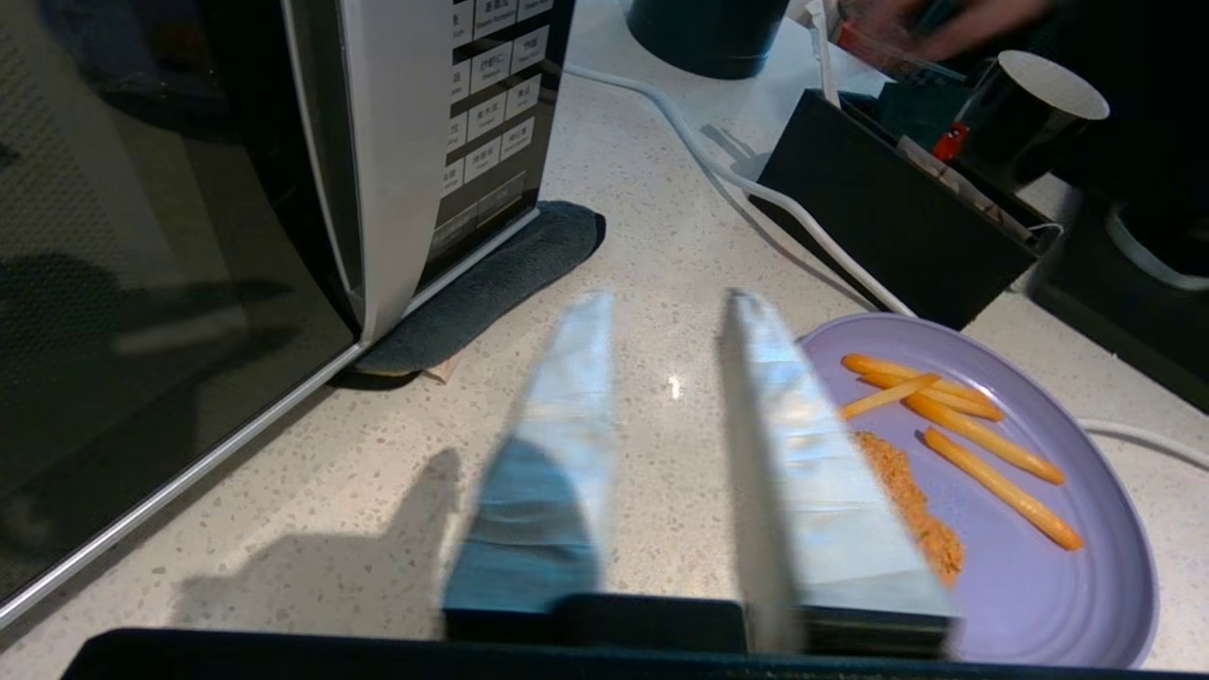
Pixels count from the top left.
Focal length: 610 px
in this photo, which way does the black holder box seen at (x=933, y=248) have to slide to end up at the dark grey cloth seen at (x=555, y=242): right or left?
left
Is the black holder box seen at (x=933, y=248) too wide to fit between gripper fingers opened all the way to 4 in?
no
